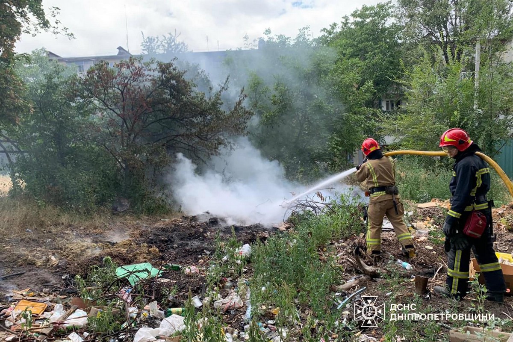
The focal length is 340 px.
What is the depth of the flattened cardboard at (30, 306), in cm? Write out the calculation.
Opposite edges: (16, 304), (45, 310)
True size ≈ 32.1 cm
Apparent size = √((45 - 16)² + (310 - 304)²) = 30 px
Depth = focal length × true size / apparent size = 340 × 32.1 / 30 = 363.8 cm
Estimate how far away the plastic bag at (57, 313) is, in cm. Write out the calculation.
Opposite edges: (61, 303), (52, 322)
True size ≈ 21.7 cm
Apparent size = √((61 - 52)² + (322 - 303)²) = 21 px
Depth = focal length × true size / apparent size = 340 × 21.7 / 21 = 351.3 cm
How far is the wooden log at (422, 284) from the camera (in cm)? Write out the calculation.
Opposite edges: (421, 275), (421, 294)
True size ≈ 20.3 cm
Apparent size = 294 - 275 = 19 px
Depth = focal length × true size / apparent size = 340 × 20.3 / 19 = 363.3 cm
